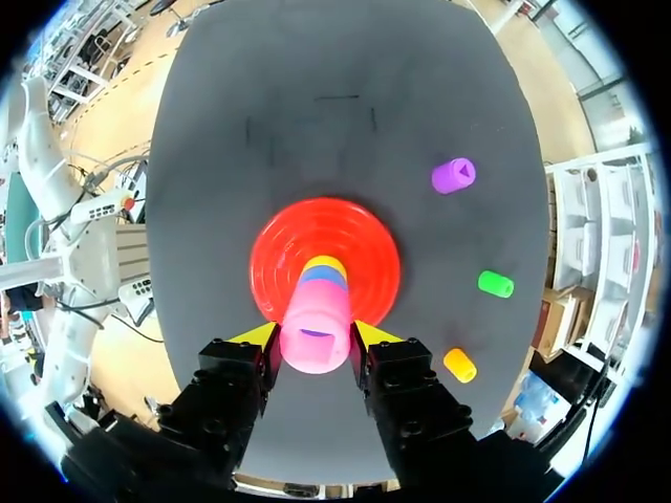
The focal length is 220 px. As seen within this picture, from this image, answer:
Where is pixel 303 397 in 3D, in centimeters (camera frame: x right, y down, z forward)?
(-3.0, 23.1, 27.7)

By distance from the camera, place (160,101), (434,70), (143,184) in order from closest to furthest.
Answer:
1. (434,70)
2. (160,101)
3. (143,184)

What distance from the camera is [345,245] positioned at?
0.749ft

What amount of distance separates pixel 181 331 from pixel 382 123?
413mm

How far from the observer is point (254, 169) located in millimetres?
249

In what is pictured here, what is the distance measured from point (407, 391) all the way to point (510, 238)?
30.0 centimetres

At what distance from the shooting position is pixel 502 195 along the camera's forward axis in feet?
0.761

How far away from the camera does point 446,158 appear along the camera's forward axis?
23.5 centimetres

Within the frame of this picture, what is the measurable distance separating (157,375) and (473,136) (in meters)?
2.133

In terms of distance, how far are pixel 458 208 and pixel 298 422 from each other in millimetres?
411

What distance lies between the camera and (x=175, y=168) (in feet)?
0.834

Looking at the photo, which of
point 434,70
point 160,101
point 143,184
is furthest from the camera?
point 143,184

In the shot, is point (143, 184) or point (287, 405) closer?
point (287, 405)

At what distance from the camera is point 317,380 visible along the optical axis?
0.272 m

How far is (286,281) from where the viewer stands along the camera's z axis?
0.235m

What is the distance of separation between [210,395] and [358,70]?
34.9 cm

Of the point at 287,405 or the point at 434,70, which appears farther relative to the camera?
the point at 287,405

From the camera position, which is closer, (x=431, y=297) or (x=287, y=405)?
(x=431, y=297)

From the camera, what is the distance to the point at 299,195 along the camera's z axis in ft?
0.820

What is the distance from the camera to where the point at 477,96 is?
0.218m

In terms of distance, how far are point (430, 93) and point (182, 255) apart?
410 millimetres

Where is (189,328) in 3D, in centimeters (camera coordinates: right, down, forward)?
(-20.5, 12.8, 27.8)

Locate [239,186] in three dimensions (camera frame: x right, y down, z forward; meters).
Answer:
(-0.103, -0.072, 0.252)
